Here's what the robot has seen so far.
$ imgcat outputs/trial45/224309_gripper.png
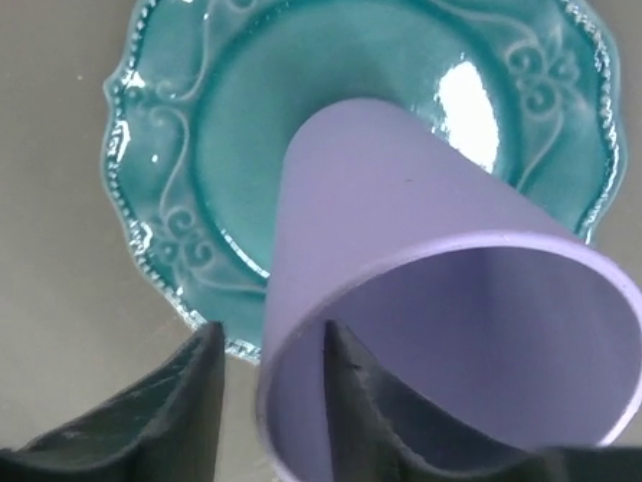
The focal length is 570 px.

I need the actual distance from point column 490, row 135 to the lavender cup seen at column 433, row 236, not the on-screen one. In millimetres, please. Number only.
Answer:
140
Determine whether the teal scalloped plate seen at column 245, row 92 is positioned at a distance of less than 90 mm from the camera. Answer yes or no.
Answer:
No.
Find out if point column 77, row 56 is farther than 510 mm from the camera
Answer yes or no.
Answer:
No.
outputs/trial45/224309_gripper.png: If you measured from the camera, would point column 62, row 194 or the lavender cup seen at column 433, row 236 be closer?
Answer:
lavender cup seen at column 433, row 236
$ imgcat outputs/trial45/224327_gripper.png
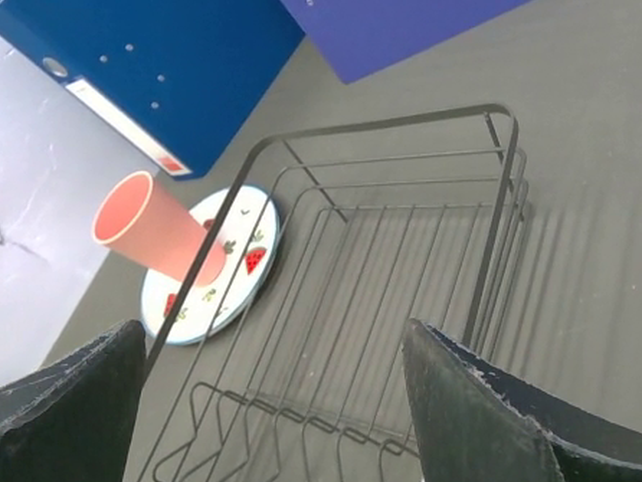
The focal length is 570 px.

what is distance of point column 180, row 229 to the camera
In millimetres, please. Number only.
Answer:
575
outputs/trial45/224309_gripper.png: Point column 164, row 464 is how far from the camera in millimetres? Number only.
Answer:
62
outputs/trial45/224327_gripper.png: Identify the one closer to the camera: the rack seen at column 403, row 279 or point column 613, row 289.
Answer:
point column 613, row 289
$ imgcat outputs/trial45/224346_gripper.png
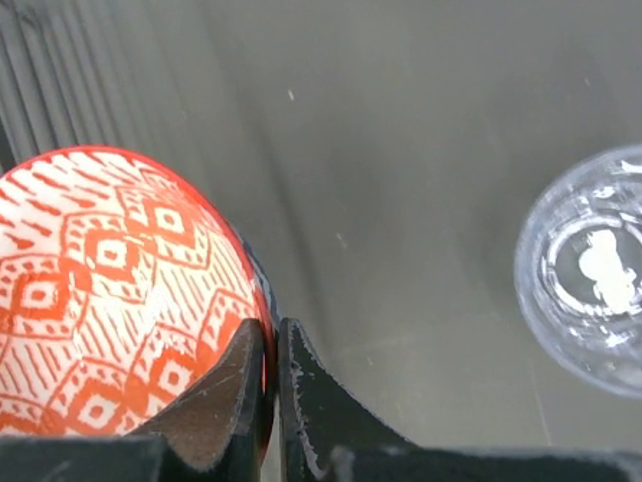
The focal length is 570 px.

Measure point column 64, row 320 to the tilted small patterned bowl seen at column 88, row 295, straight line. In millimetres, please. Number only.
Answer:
11
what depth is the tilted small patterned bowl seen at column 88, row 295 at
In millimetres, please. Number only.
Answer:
176
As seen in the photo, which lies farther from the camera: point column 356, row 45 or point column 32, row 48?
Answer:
point column 32, row 48
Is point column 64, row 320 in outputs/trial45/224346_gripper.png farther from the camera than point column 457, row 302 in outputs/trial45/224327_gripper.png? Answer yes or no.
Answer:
No.
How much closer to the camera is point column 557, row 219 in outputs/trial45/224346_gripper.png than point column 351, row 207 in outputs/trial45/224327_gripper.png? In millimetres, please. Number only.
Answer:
296
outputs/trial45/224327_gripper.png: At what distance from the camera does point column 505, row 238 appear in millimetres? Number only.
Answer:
448
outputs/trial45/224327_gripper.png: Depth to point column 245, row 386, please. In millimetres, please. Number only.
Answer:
525
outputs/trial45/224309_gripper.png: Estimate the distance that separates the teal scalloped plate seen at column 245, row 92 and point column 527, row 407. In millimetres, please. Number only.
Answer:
160
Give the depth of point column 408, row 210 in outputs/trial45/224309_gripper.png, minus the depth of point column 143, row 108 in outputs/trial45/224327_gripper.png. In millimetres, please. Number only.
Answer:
-582
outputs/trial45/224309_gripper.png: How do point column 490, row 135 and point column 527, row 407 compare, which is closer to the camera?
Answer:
point column 527, row 407
